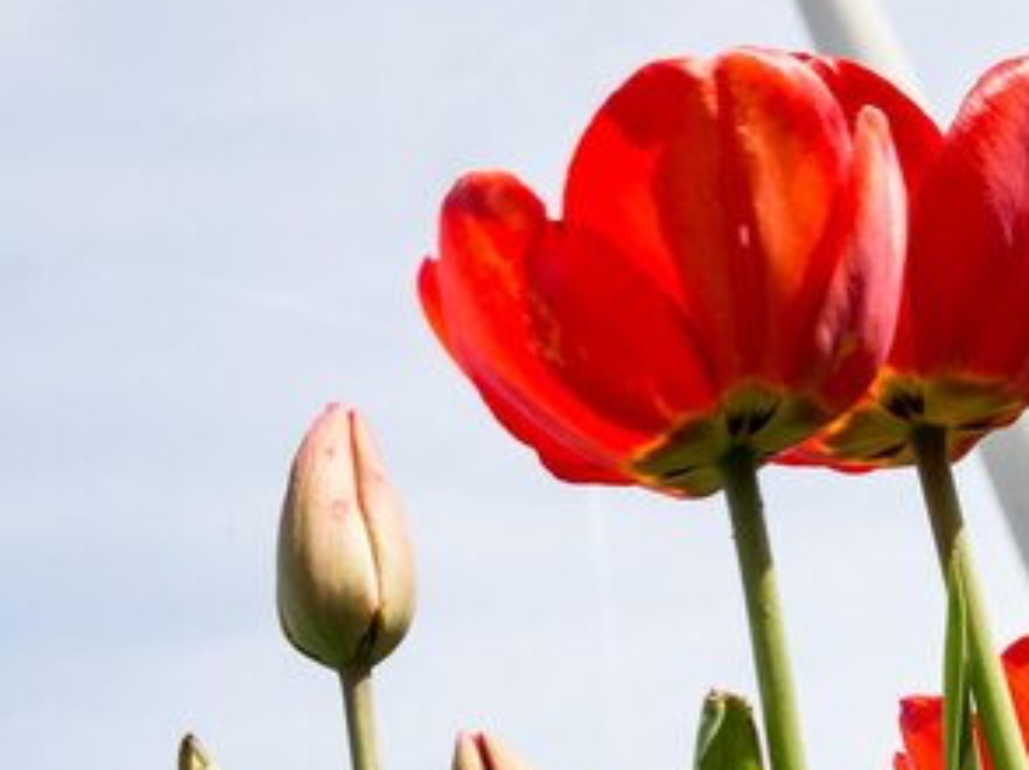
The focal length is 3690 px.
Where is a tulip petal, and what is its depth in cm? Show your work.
Pixel: (722, 201)
Opposite edges: (677, 61), (785, 383)
Span in pixels = √((785 - 677)² + (383 - 61)²) = 340 px
Real span ≈ 5.5 cm
Distance from the camera = focal length · real span / span in pixels = 3690 · 5.5 / 340 = 59.7 cm
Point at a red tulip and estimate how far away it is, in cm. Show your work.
Pixel: (684, 271)
Opposite edges: (484, 397), (904, 103)
Span in pixels = √((904 - 484)² + (397 - 103)²) = 513 px
Real span ≈ 8.4 cm
Distance from the camera = focal length · real span / span in pixels = 3690 · 8.4 / 513 = 60.4 cm
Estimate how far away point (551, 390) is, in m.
0.620
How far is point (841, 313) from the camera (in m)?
0.598
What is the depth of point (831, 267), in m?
0.599
